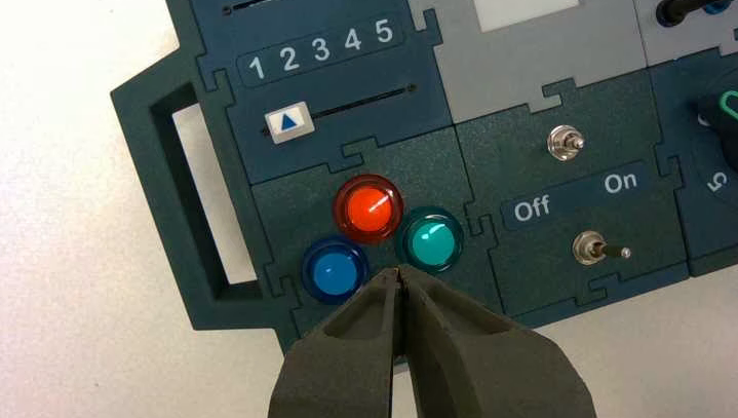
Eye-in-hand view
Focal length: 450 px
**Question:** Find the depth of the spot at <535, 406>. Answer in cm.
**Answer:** 7.0 cm.

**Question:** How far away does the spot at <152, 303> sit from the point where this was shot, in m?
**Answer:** 0.287 m.

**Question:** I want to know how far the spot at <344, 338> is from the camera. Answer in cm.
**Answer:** That's 8.8 cm.

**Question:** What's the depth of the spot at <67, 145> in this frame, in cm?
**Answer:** 27.5 cm.

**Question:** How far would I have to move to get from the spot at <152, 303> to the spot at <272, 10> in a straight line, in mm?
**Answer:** The distance is about 200 mm.

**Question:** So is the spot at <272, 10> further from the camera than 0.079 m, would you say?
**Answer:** yep

